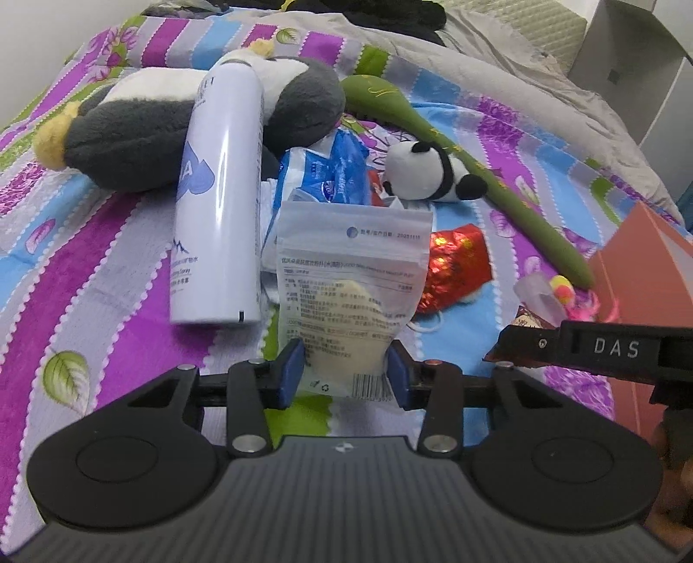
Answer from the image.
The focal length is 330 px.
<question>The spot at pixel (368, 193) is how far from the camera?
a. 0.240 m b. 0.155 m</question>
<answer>a. 0.240 m</answer>
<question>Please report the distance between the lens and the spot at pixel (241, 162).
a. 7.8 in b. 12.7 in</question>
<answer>a. 7.8 in</answer>
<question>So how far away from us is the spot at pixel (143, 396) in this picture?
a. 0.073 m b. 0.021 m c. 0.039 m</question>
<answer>a. 0.073 m</answer>
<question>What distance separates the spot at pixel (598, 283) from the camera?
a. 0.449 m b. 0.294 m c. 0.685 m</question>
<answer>b. 0.294 m</answer>
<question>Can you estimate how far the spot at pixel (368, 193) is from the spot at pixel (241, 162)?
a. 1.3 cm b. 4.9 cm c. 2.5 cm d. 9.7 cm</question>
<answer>d. 9.7 cm</answer>
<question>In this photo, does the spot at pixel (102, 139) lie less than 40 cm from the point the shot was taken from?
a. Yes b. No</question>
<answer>a. Yes</answer>
